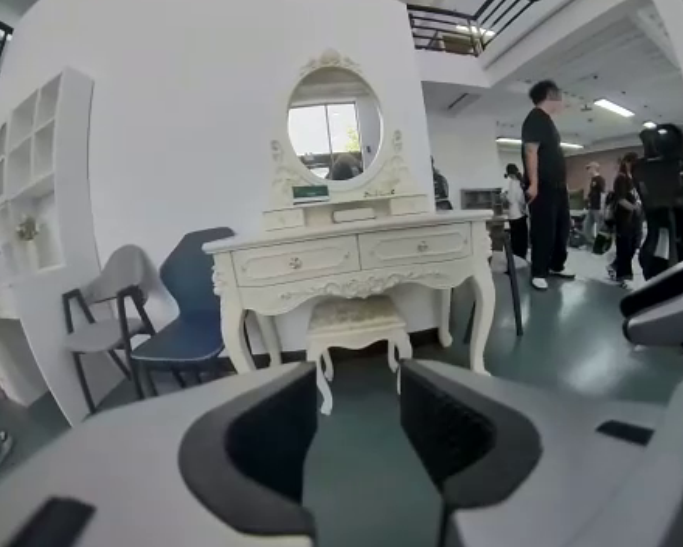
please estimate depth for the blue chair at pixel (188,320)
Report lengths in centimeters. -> 86.0 centimeters
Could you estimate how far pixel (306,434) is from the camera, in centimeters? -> 8.8 centimeters
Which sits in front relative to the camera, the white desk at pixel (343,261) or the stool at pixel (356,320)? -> the white desk
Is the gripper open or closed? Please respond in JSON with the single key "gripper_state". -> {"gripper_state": "open"}
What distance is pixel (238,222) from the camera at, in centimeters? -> 82.6 centimeters
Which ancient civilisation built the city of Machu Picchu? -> The Inca civilisation
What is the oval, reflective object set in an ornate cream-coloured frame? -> A mirror
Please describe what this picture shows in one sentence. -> The picture shows a robotic gripper in front of an ornate white dressing table with a matching stool, with chairs and shelving to the left and several people standing in the room to the right.
